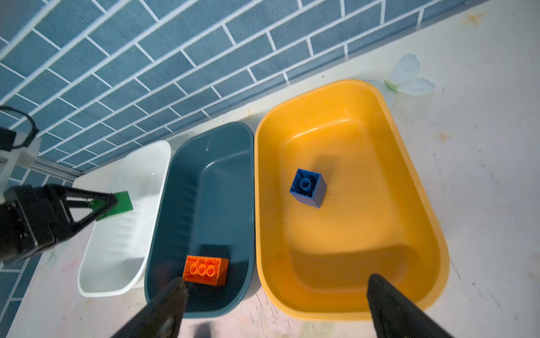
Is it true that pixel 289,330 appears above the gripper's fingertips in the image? No.
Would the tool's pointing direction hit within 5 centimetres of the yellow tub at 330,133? No.
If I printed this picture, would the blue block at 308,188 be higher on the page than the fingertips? Yes.
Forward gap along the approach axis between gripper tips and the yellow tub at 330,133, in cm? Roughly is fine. 23 centimetres.
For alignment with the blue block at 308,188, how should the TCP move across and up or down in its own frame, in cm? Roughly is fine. Right: 4 centimetres, down: 3 centimetres.
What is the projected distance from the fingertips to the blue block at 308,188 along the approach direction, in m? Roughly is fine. 0.14 metres.
